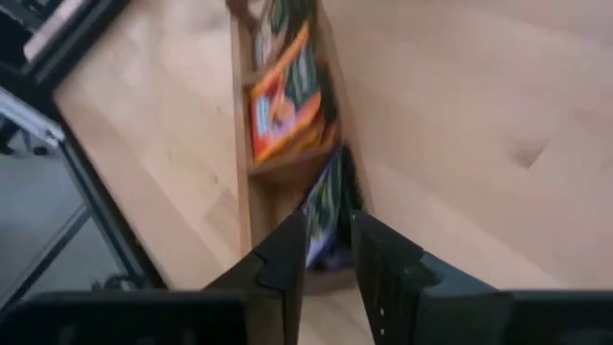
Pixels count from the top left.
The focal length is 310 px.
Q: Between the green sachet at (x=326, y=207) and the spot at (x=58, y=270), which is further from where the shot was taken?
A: the spot at (x=58, y=270)
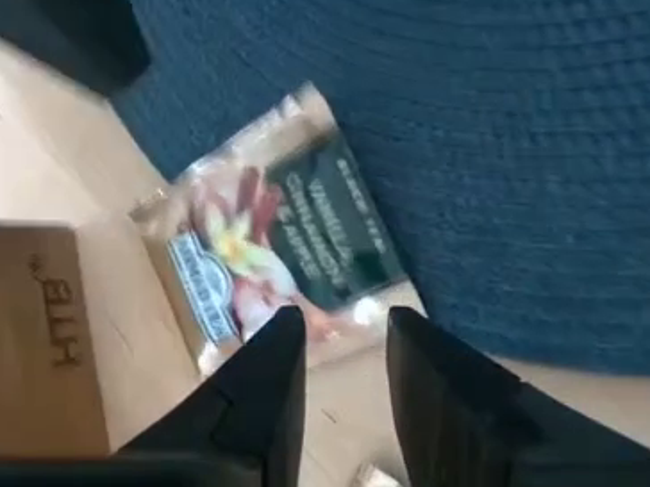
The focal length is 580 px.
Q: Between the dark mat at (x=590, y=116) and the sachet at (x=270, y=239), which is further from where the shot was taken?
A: the sachet
